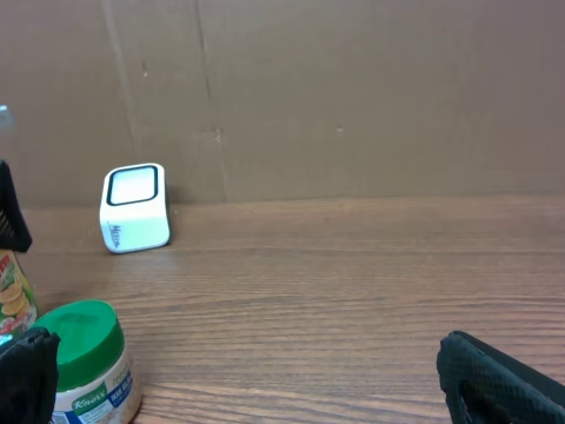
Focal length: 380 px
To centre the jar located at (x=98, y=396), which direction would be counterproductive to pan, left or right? right
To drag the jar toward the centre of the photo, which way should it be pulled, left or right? right
